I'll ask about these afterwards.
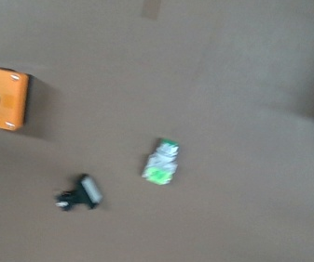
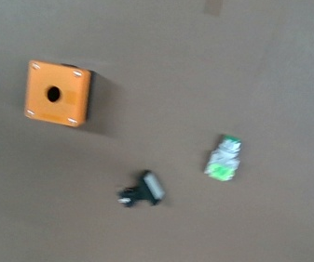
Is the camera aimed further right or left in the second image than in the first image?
Left.

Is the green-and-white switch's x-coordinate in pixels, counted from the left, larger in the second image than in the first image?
Yes.

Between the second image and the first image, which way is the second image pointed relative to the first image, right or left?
Left.

